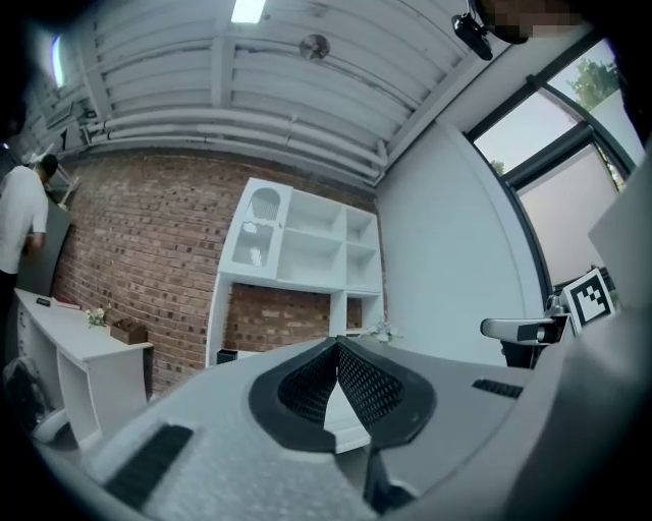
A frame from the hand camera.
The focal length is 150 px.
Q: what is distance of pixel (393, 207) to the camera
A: 145.8 centimeters
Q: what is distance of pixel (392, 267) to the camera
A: 136.4 centimeters
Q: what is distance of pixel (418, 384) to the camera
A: 4.9 centimeters
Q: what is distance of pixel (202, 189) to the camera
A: 100.9 centimeters
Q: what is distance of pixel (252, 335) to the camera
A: 87.6 centimeters
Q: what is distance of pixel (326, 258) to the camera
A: 116.9 centimeters
